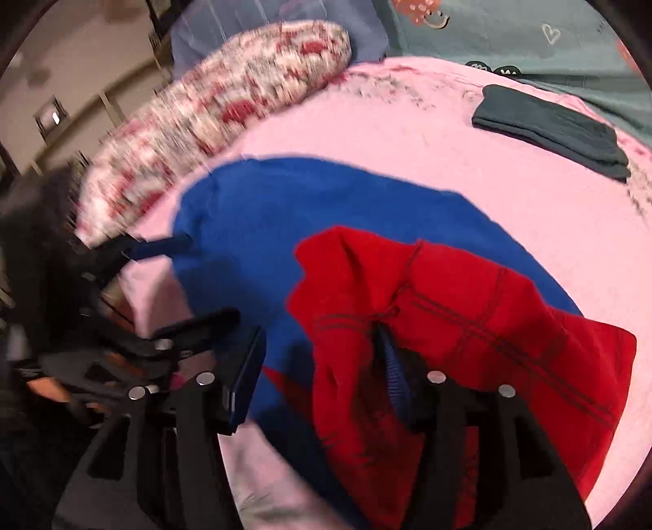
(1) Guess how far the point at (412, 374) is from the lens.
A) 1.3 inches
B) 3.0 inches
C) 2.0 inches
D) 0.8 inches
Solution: B) 3.0 inches
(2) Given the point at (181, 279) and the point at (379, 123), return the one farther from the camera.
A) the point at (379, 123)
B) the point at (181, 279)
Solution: A) the point at (379, 123)
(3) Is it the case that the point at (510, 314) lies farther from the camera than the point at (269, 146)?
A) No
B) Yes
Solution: A) No
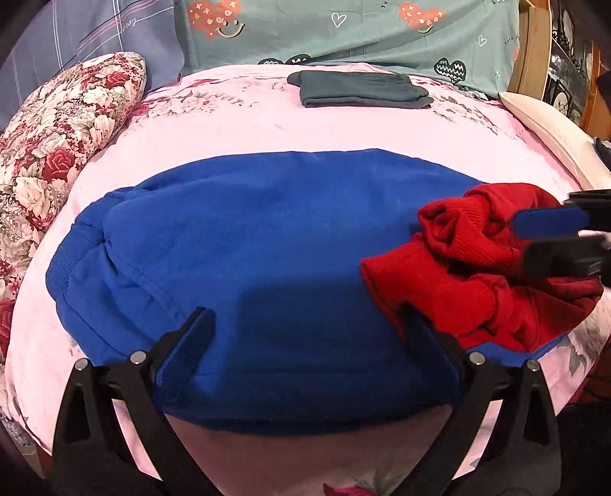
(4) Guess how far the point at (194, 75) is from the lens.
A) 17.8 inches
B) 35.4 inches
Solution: A) 17.8 inches
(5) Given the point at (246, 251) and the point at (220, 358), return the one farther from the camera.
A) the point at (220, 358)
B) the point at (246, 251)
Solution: B) the point at (246, 251)
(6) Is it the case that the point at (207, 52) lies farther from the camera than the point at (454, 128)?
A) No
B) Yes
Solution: B) Yes
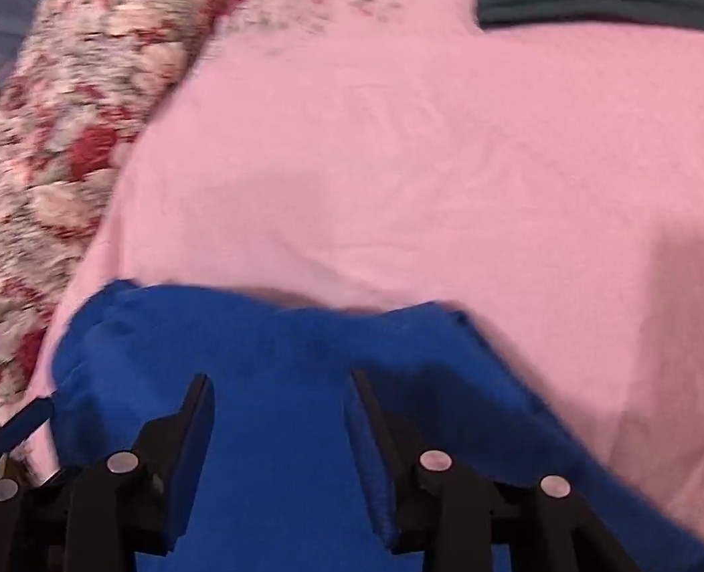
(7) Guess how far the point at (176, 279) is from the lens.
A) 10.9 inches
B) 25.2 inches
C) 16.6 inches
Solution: A) 10.9 inches
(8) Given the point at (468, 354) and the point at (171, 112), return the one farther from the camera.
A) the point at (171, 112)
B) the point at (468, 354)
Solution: A) the point at (171, 112)
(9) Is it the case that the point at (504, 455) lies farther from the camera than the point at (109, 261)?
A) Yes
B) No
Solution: B) No
